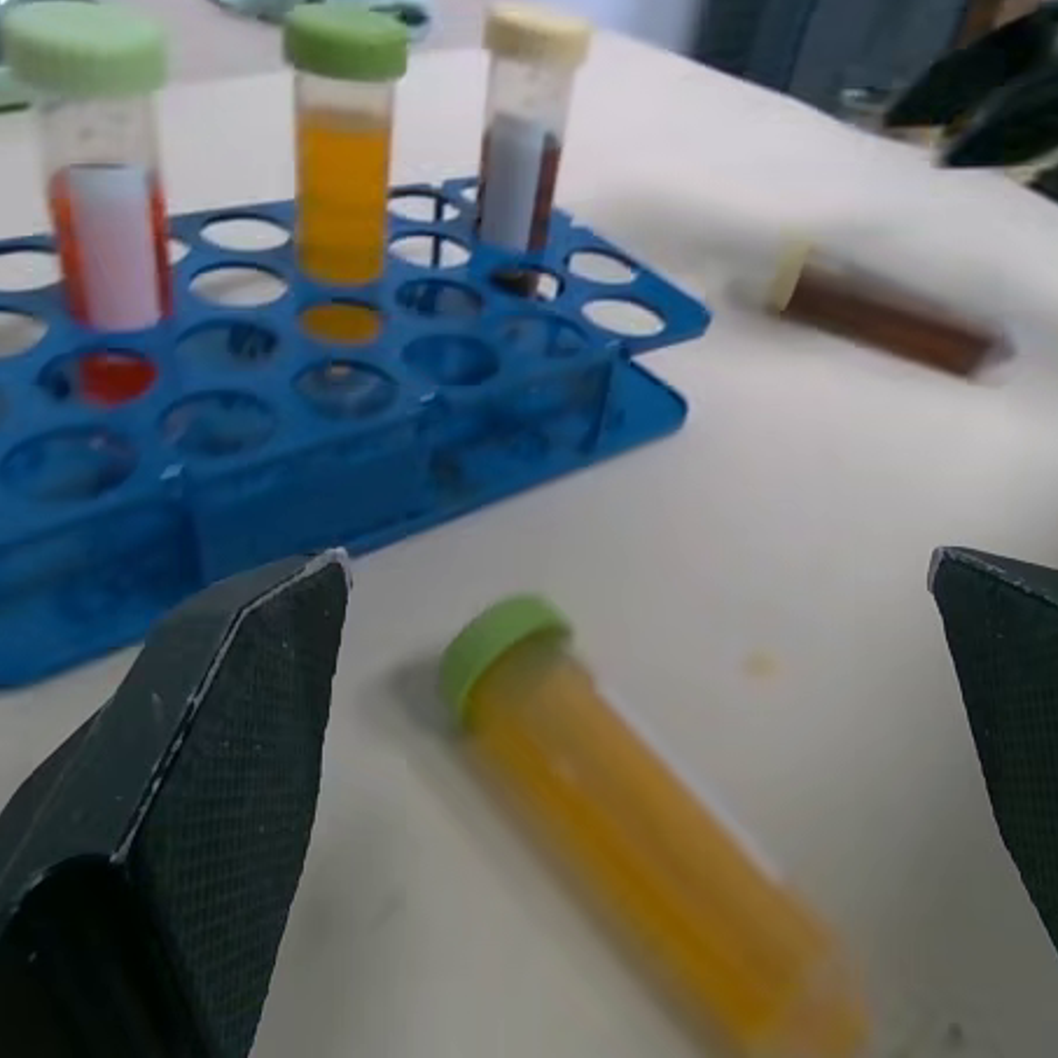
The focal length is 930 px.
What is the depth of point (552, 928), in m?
0.178
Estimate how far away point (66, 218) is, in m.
0.222
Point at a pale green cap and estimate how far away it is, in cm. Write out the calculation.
Position in the image: (517, 620)
Opposite edges: (442, 690), (549, 604)
Size in pixels = sqrt((549 - 442)**2 + (690 - 604)**2) = 137 px
Real size ~ 3.1 cm
Distance = focal length * real size / size in pixels = 930 * 3.1 / 137 = 21.0 cm
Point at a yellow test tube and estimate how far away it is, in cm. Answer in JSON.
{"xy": [729, 942], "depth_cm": 16.7}
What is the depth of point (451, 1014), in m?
0.163
